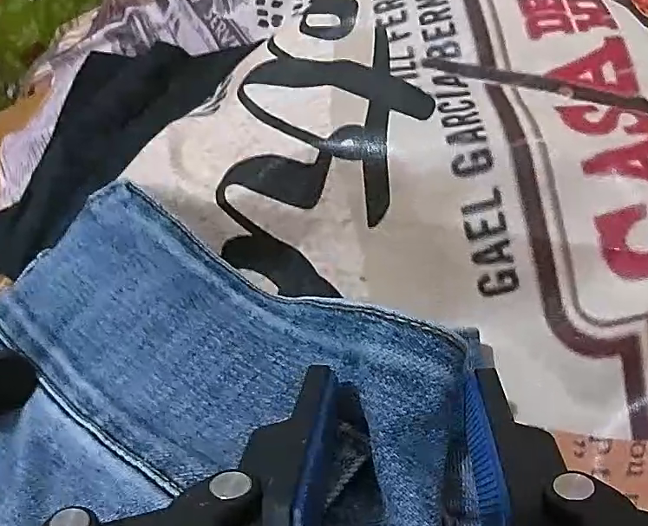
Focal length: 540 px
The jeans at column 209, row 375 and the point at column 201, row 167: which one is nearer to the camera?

jeans at column 209, row 375

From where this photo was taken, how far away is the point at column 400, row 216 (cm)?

17.1

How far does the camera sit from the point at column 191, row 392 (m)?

0.130

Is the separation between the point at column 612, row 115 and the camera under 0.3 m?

Yep

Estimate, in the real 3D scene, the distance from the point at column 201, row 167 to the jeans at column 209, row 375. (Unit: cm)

9.8

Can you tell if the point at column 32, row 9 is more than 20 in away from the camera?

Yep

